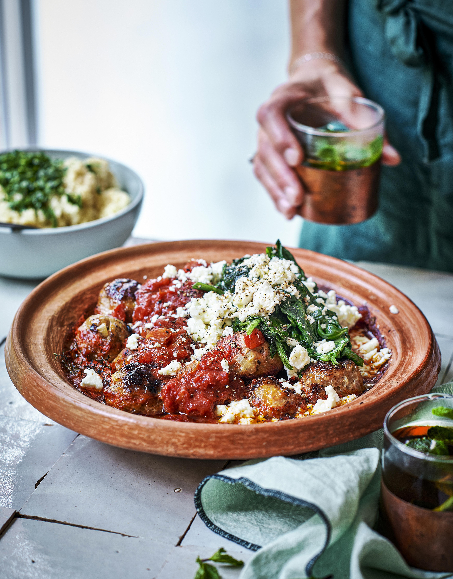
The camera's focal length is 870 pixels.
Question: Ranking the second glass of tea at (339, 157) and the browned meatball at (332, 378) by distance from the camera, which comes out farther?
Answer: Probably the second glass of tea.

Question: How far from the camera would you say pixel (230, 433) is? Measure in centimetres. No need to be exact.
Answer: Around 49 cm.

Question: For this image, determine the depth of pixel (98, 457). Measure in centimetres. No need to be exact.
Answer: Roughly 55 cm.

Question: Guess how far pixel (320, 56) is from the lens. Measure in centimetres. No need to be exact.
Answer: Approximately 87 cm.

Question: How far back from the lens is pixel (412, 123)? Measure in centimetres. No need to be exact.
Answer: Roughly 92 cm from the viewpoint.

